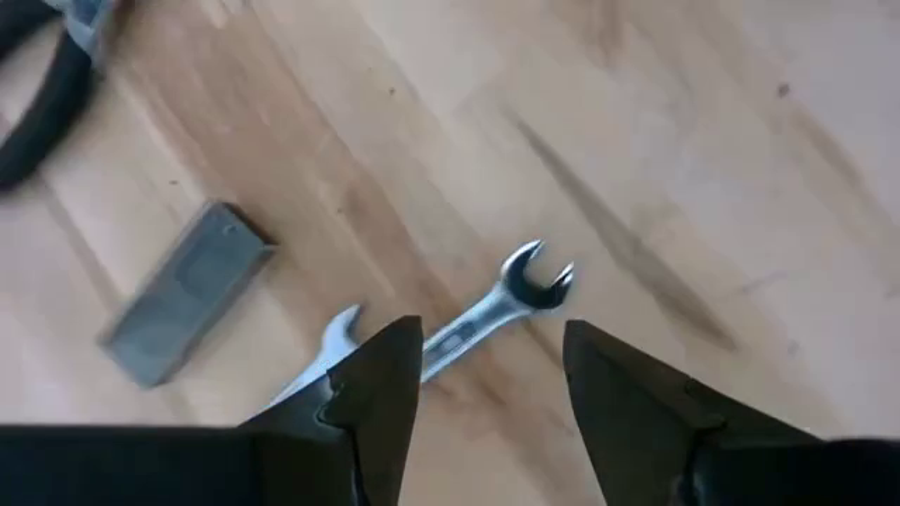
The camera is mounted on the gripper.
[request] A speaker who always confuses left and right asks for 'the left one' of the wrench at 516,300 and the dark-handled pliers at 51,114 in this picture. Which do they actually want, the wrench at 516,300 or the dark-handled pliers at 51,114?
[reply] the wrench
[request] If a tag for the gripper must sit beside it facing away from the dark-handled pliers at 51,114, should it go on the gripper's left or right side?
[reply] right
